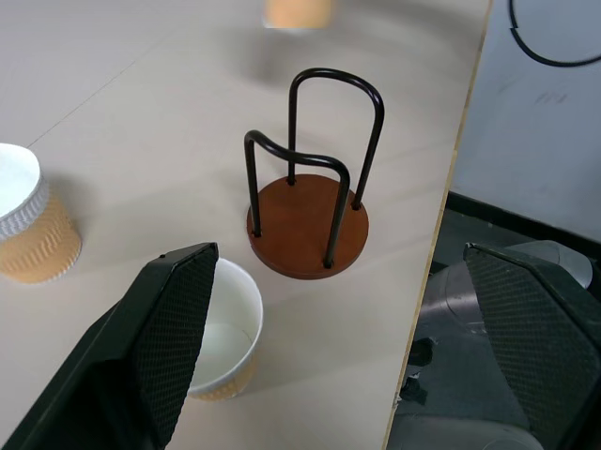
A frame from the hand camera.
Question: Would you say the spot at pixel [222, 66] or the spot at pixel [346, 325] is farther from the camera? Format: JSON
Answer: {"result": "spot at pixel [222, 66]"}

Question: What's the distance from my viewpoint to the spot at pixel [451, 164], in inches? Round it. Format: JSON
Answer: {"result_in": 15}

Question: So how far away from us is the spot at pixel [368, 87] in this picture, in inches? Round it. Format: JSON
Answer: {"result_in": 9}

